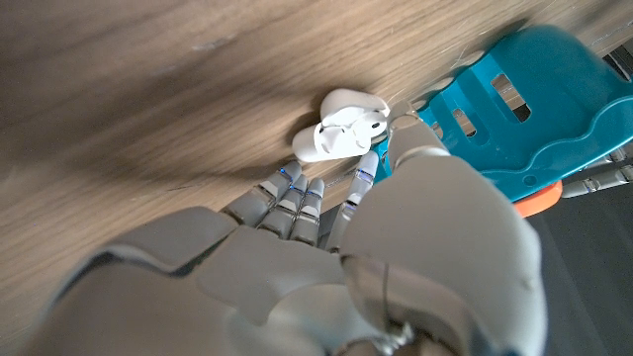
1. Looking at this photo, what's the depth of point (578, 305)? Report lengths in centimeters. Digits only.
52.8
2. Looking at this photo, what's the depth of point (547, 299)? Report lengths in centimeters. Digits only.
54.2
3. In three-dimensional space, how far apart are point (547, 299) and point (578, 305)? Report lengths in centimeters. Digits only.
6.1
